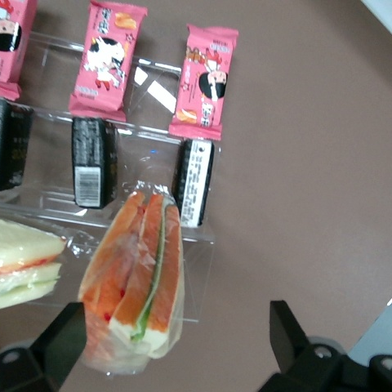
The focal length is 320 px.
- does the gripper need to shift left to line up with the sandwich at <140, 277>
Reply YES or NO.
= YES.
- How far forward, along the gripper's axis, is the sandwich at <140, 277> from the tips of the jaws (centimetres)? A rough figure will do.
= 2
